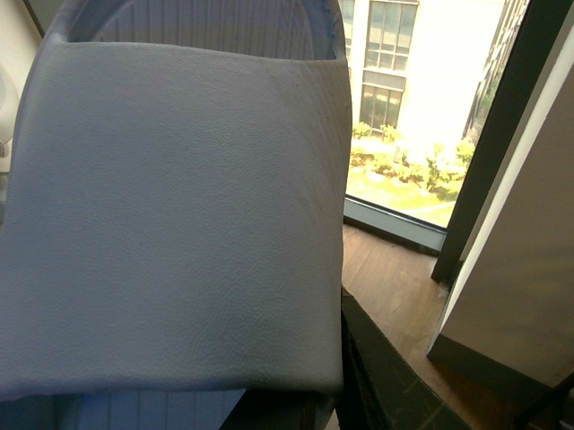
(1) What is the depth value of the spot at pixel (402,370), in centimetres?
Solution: Roughly 6.7 centimeters.
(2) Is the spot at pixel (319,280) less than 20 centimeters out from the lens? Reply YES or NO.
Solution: YES
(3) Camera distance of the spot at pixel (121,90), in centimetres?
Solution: I'd say 6.7 centimeters.
